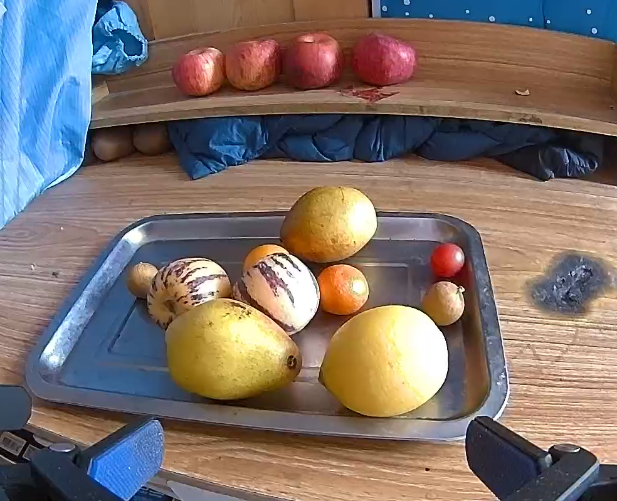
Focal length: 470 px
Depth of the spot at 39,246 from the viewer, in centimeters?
42.5 centimeters
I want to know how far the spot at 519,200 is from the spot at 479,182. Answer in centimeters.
4.7 centimeters
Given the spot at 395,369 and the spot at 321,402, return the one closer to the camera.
the spot at 395,369
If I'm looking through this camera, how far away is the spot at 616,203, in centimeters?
38.0 centimeters
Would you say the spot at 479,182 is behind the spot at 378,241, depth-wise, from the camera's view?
yes
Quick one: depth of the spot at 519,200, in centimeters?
39.4 centimeters
